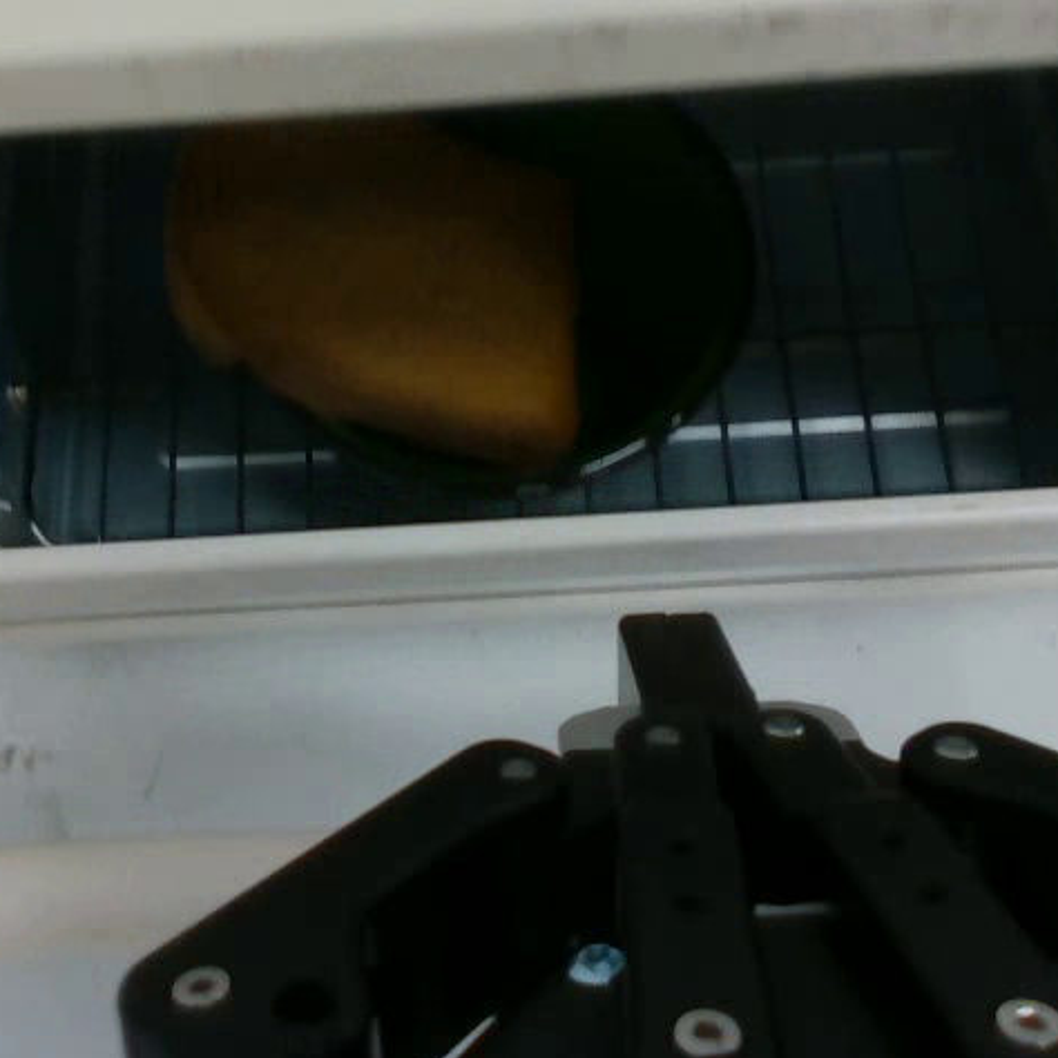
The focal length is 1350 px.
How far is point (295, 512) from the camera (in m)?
0.499
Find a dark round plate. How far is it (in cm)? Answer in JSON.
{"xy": [664, 228], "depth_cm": 43.7}
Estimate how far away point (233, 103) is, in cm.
20.1
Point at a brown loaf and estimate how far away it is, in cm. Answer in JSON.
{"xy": [376, 262], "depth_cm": 40.9}
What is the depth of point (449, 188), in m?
0.428
